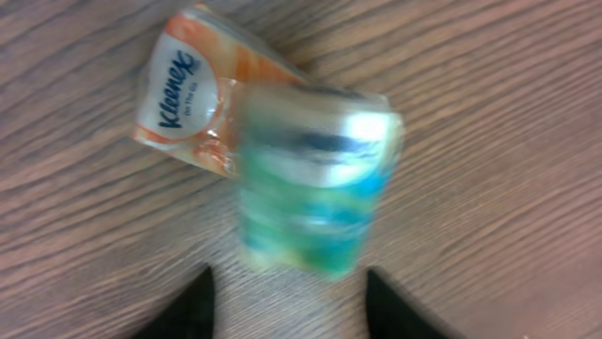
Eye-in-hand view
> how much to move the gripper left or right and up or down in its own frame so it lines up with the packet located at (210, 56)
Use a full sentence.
Move the gripper 31 millimetres to the left and 62 millimetres up.
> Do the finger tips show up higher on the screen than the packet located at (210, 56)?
No.
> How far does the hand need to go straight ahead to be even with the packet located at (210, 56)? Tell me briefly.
The packet located at (210, 56) is 40 millimetres ahead.
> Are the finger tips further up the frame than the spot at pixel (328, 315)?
Yes.
